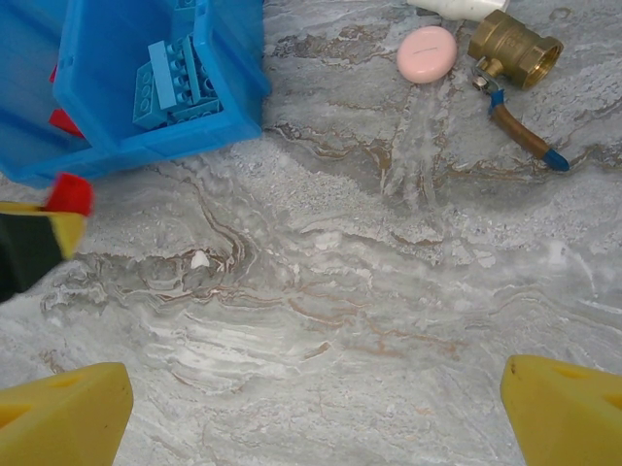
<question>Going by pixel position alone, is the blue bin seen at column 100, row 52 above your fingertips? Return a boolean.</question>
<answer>true</answer>
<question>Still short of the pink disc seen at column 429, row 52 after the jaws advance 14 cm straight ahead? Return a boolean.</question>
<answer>true</answer>
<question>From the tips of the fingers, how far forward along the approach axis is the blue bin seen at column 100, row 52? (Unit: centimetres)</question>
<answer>33.0</answer>
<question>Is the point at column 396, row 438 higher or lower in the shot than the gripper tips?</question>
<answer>lower</answer>
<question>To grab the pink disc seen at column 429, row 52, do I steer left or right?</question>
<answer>right</answer>
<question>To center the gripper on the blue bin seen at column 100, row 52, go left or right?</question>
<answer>left</answer>
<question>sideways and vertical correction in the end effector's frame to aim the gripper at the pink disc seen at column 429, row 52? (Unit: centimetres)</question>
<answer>right: 9.7, up: 7.4</answer>
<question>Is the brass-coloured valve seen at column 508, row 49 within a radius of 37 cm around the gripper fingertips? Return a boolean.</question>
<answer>true</answer>
